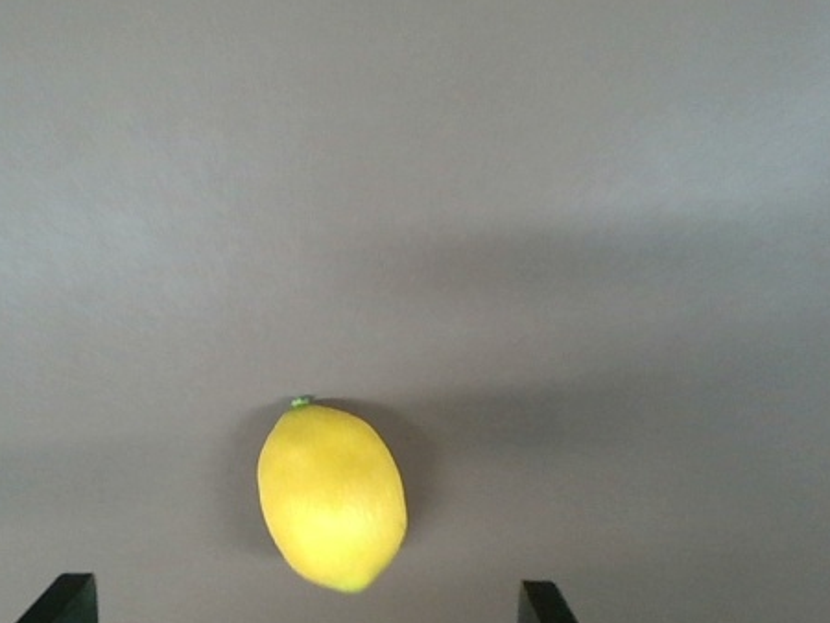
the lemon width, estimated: 2.9 in
